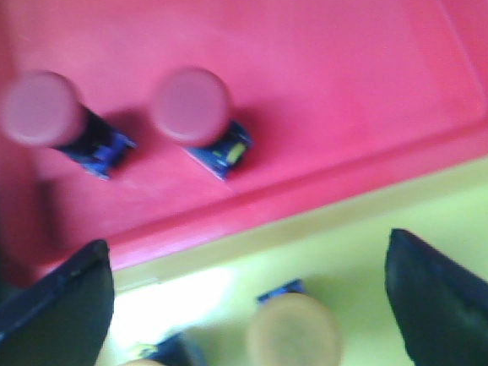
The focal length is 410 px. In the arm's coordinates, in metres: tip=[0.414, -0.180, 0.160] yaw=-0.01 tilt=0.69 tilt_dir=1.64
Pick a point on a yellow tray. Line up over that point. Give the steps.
Yellow tray: pixel (201, 290)
Where the gripper would land: (270, 281)
Error right in the picture: about -0.041 m
Error up in the picture: about -0.003 m
Picture right, in the arm's axes = (cos(yaw), sin(yaw)) = (cos(-0.01), sin(-0.01)) = (1.000, -0.010)
Picture up, in the arm's axes = (-sin(yaw), cos(yaw)) = (0.010, 1.000)
Move = error right * picture right + error up * picture up = -0.041 * (1.000, -0.010) + (-0.003) * (0.010, 1.000) = (-0.041, -0.003) m
Goal = tip + move = (0.414, -0.180) + (-0.041, -0.003) = (0.373, -0.183) m
Length of the move = sqrt((-0.041)^2 + (-0.003)^2) = 0.041 m
Lined up before moving (within 0.02 m)? 0.041 >= 0.02, so no
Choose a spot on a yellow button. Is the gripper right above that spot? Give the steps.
Yellow button: pixel (293, 331)
Where the gripper would land: (270, 281)
Error right in the picture: about 0.011 m
Error up in the picture: about -0.021 m
Picture right, in the arm's axes = (cos(yaw), sin(yaw)) = (cos(-0.01), sin(-0.01)) = (1.000, -0.010)
Picture up, in the arm's axes = (-sin(yaw), cos(yaw)) = (0.010, 1.000)
Move = error right * picture right + error up * picture up = 0.011 * (1.000, -0.010) + (-0.021) * (0.010, 1.000) = (0.011, -0.021) m
Goal = tip + move = (0.414, -0.180) + (0.011, -0.021) = (0.425, -0.201) m
Length of the move = sqrt(0.011^2 + (-0.021)^2) = 0.024 m
Lined up (within 0.02 m)? 0.024 >= 0.02, so no
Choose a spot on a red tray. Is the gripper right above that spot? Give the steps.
Red tray: pixel (370, 72)
Where the gripper would land: (270, 281)
Error right in the picture: about 0.069 m
Error up in the picture: about 0.126 m
Picture right, in the arm's axes = (cos(yaw), sin(yaw)) = (cos(-0.01), sin(-0.01)) = (1.000, -0.010)
Picture up, in the arm's axes = (-sin(yaw), cos(yaw)) = (0.010, 1.000)
Move = error right * picture right + error up * picture up = 0.069 * (1.000, -0.010) + 0.126 * (0.010, 1.000) = (0.070, 0.125) m
Goal = tip + move = (0.414, -0.180) + (0.070, 0.125) = (0.484, -0.055) m
Length of the move = sqrt(0.070^2 + 0.125^2) = 0.143 m
Lined up (within 0.02 m)? 0.143 >= 0.02, so no
